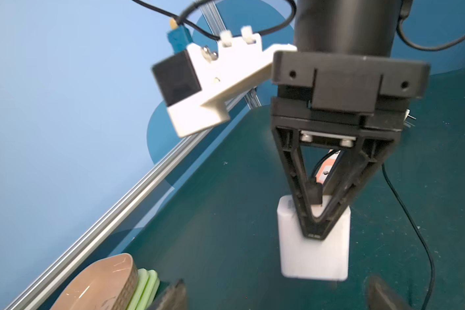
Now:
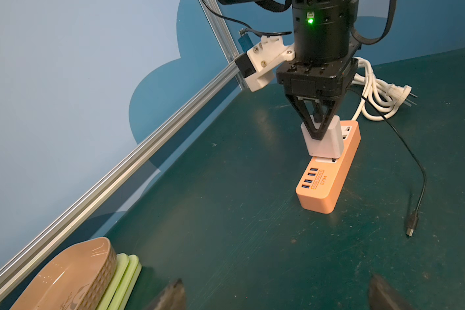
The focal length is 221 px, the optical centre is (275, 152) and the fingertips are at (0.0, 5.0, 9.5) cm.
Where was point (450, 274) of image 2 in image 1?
[451, 288]
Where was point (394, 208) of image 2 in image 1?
[397, 225]
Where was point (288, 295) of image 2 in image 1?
[299, 308]
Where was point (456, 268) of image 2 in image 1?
[456, 283]
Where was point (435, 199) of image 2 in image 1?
[436, 216]
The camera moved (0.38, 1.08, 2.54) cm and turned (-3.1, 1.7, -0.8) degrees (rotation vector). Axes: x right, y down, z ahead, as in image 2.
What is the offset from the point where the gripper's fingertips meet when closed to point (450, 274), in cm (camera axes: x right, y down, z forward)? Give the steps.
Same point in image 1: (451, 288)
Lens distortion: small
Corrected for the turn = (451, 288) rotated by (3.1, -1.7, 0.8) degrees = (434, 272)
Parallax in x = 434 - 450 = -16 px
Pixels from centre = 434 - 275 = 159 px
Depth = (focal length × move right - pixels from centre × move ahead) / parallax = (221 × 0.38 - 159 × 2.54) / (-16) = (83.98 - 403.86) / (-16) = -319.88 / (-16) = 20.0 cm
Right of the camera ≈ 15.9 cm
Down from the camera ≈ 10.2 cm
From the fingertips = (right, down, depth) - fingertips = (15.9, 10.2, 20.0) - (0.0, 5.0, 9.5) = (15.9, 5.2, 10.5) cm
Between the fingers? no
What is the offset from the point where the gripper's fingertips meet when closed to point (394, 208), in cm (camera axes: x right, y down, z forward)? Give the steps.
Same point in image 1: (397, 225)
Lens distortion: small
Corrected for the turn = (397, 225) rotated by (3.1, -1.7, 0.8) degrees = (386, 213)
Parallax in x = 386 - 394 = -8 px, too small to triangulate
Estimated depth ≈ 26.3 cm
Right of the camera ≈ 14.1 cm
Down from the camera ≈ 6.1 cm
From the fingertips = (right, down, depth) - fingertips = (14.1, 6.1, 26.3) - (0.0, 5.0, 9.5) = (14.1, 1.1, 16.8) cm
Between the fingers? no
